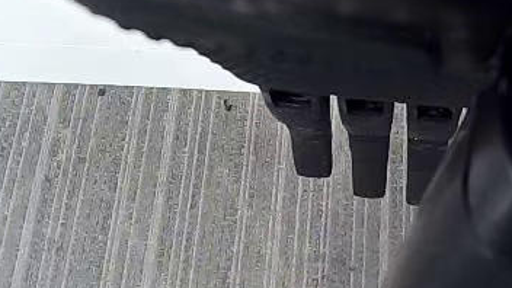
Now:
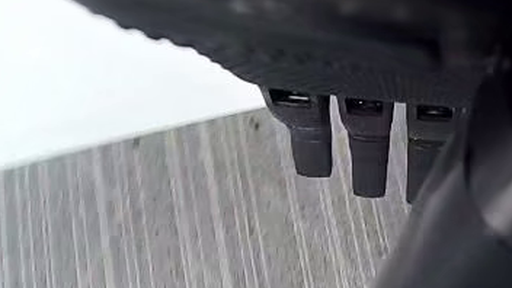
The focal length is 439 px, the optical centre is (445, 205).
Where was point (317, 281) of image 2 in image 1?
[245, 271]
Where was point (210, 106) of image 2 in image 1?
[189, 77]
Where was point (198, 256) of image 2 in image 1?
[130, 216]
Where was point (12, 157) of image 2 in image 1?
out of view
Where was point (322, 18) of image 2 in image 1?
on the gripper
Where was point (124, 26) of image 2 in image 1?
on the gripper
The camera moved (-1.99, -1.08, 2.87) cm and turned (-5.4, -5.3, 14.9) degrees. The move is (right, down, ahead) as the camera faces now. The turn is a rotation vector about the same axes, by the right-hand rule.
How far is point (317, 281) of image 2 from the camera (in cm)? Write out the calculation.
In image 1: (245, 271)
Lens distortion: small
With the camera's turn undone = (245, 271) rotated by (5.4, 5.3, -14.9) degrees = (311, 270)
Disparity in y = 270 - 281 = -11 px
Pixels from centre = 270 - 205 = 65 px
Depth = (focal length * move down - pixels from centre * move ahead) / disparity = (439 * (-1.08) - 65 * 2.87) / (-11) = (-474.12 - 186.55) / (-11) = -660.67 / (-11) = 60.1 cm
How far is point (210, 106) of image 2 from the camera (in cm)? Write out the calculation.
In image 1: (189, 77)
Lens distortion: small
With the camera's turn undone = (189, 77) rotated by (5.4, 5.3, -14.9) degrees = (207, 103)
Disparity in x = 207 - 210 = -3 px, too small to triangulate
Estimated depth ~ 63.1 cm
